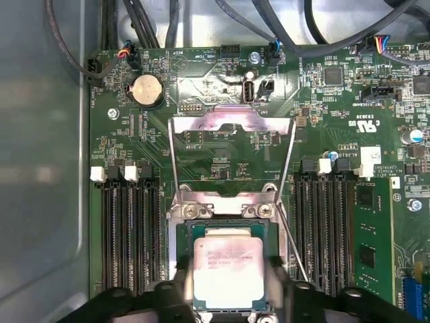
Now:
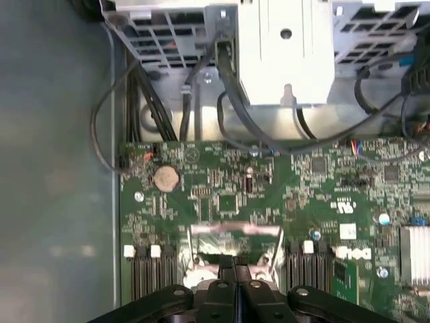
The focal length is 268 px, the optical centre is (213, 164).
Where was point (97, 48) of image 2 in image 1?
out of view
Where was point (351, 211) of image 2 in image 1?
[374, 130]
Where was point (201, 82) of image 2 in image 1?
out of view
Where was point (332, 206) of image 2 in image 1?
[350, 124]
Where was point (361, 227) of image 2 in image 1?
[386, 150]
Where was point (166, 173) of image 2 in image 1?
[147, 83]
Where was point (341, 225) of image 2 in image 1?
[362, 148]
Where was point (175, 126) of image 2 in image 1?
[159, 39]
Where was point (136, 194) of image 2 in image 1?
[110, 110]
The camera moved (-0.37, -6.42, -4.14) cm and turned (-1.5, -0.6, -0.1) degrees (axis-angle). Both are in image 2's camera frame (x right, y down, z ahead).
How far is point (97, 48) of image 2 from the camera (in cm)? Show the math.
Same point in image 1: out of view, so can't triangulate
Depth ≈ 18.8 cm
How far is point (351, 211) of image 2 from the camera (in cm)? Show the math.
Same point in image 1: (374, 130)
Lens distortion: small
Corrected for the turn = (374, 130) rotated by (1.5, 0.6, 0.1) degrees = (379, 123)
Parallax in y = 123 - 211 = -88 px
Pixels from centre = 123 - 164 = -41 px
Depth = (focal length * move down - pixels from centre * move ahead) / parallax = (268 * (-6.42) - (-41) * (-4.14)) / (-88) = (-1720.56 - 169.74) / (-88) = -1890.3 / (-88) = 21.5 cm
